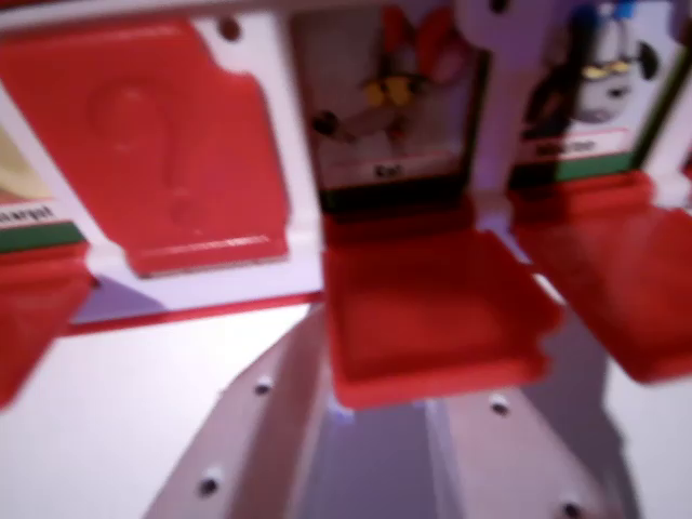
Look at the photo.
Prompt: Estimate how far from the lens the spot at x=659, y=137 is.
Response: Roughly 6.1 cm from the viewpoint.

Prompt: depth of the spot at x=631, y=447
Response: The camera is 8.5 cm from the spot at x=631, y=447.

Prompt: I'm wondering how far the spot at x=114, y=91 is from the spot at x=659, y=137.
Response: Looks like 8.0 cm.

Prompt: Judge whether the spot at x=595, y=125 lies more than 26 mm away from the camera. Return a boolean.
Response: true

